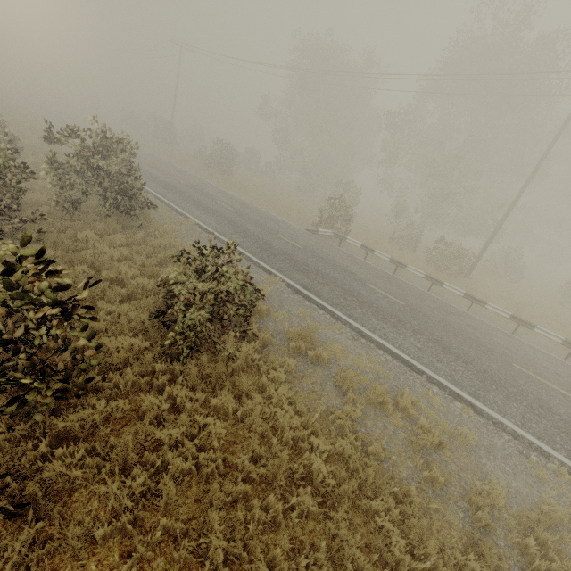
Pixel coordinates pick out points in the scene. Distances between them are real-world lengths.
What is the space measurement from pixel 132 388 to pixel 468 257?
21.7 metres

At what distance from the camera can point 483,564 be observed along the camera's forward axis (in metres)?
4.10

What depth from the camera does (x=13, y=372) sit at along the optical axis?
3.40 m

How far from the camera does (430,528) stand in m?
4.77

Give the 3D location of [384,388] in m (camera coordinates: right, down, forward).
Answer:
(2.27, 2.36, 6.53)

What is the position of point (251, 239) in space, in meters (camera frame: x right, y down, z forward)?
(-1.70, -2.28, 14.16)

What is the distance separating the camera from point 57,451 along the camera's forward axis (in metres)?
4.06

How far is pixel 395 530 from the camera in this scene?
13.6ft

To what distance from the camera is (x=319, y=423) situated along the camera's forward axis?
6.03m

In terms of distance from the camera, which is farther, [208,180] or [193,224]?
[208,180]

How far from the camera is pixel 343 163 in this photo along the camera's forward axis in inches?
1377

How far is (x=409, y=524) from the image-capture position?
14.4 ft

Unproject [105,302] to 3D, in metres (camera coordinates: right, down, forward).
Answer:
(-4.70, 0.43, 7.46)

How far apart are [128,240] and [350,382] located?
9.20m

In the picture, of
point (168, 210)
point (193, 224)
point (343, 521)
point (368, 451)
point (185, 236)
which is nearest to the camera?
point (343, 521)

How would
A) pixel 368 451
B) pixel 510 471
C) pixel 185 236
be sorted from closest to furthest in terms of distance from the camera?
pixel 368 451, pixel 510 471, pixel 185 236

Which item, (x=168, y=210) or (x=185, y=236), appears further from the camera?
(x=168, y=210)

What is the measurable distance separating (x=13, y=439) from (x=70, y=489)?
124 centimetres

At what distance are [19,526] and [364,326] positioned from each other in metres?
8.65

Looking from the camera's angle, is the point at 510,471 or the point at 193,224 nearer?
the point at 510,471

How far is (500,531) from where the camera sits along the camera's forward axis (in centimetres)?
492

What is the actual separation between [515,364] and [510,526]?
6645 mm
